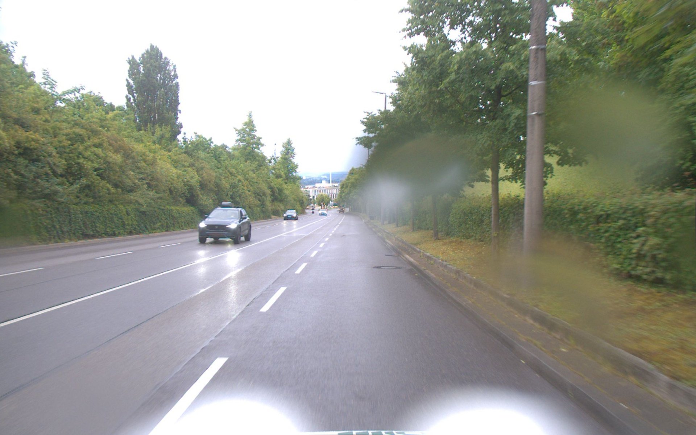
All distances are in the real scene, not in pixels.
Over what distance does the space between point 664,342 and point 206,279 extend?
1024cm

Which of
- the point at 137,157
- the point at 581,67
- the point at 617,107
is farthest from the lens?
the point at 137,157

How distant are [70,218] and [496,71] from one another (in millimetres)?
19575

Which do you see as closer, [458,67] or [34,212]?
[458,67]

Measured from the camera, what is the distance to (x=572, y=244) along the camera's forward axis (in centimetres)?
1057

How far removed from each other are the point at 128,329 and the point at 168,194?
107ft

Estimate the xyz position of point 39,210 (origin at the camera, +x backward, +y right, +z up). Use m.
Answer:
(-22.29, -11.97, 0.11)

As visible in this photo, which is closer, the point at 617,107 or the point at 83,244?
the point at 617,107

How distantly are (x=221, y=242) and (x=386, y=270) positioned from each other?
577 inches

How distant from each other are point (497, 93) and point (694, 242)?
598 cm

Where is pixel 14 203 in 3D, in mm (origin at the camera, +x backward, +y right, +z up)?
(-21450, -12437, 367)

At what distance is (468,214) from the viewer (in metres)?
19.9

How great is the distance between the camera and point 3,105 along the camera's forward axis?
23.3m

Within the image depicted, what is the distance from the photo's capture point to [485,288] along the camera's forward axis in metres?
10.4

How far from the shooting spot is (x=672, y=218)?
23.5 ft

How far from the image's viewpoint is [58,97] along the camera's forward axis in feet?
99.5

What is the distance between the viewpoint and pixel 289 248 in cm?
2576

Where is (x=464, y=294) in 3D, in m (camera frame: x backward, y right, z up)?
(-10.55, 2.00, -1.38)

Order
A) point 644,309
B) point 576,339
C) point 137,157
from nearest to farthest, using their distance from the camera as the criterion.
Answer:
point 576,339, point 644,309, point 137,157

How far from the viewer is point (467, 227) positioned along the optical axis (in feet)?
66.4

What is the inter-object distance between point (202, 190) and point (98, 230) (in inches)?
807

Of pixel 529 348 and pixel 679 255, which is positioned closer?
pixel 529 348

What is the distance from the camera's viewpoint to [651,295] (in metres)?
7.23
